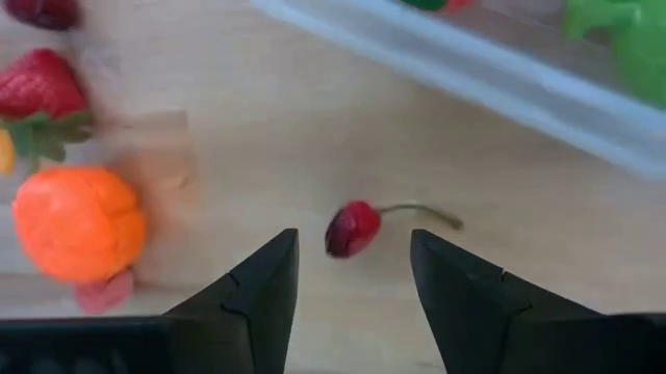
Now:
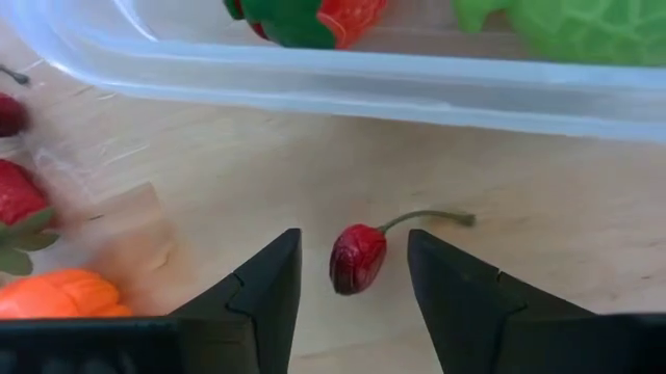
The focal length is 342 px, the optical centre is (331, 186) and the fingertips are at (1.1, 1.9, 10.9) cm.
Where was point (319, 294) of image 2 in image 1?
[314, 251]
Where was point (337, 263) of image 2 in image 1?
[334, 231]
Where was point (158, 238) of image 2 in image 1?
[180, 161]
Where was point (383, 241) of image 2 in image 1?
[379, 222]
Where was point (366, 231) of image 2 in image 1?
[366, 211]
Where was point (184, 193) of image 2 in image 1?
[213, 129]
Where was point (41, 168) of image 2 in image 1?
[84, 68]
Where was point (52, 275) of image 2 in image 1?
[82, 170]
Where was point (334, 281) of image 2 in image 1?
[328, 245]
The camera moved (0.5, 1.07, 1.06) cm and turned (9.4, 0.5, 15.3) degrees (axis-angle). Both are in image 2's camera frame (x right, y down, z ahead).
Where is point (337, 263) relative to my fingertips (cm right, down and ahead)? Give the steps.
In image 1: (334, 231)
Lens distortion: small
With the camera's turn undone = (334, 231) rotated by (-9.4, -0.5, -15.3) degrees = (351, 287)
Parallax in y = 287 − 263 = 24 px
Pixels from centre = 287 − 186 = 101 px
Depth = (focal length × move down − pixels from centre × move ahead) / parallax = (342 × 1.07 − 101 × 1.06) / 24 = (365.94 − 107.06) / 24 = 258.88 / 24 = 10.8 cm
Right of the camera = (x − centre x) × depth / focal length = (337 − 331) × 10.8 / 342 = 0.2 cm
Down from the camera = (y − centre y) × depth / focal length = (263 − 186) × 10.8 / 342 = 2.4 cm
Offset = (right, down, depth) − fingertips = (0.2, 2.4, 10.8) − (1.1, 1.9, 10.9) = (-0.9, 0.5, -0.1) cm
Between the fingers? yes
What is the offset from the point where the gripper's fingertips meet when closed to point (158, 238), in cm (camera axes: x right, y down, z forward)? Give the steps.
In image 1: (180, 161)
Lens distortion: small
With the camera's turn undone = (180, 161) rotated by (-9.4, -0.5, -15.3) degrees = (181, 258)
Parallax in x = 181 − 158 = 23 px
Pixels from centre = 181 − 331 = -150 px
Depth = (focal length × move right − pixels from centre × move ahead) / parallax = (342 × 0.5 − (-150) × 1.06) / 23 = (171 − (-159)) / 23 = 330 / 23 = 14.3 cm
Right of the camera = (x − centre x) × depth / focal length = (158 − 331) × 14.3 / 342 = -7.2 cm
Down from the camera = (y − centre y) × depth / focal length = (238 − 186) × 14.3 / 342 = 2.2 cm
Offset = (right, down, depth) − fingertips = (-7.2, 2.2, 14.3) − (1.1, 1.9, 10.9) = (-8.3, 0.3, 3.4) cm
Between the fingers? no
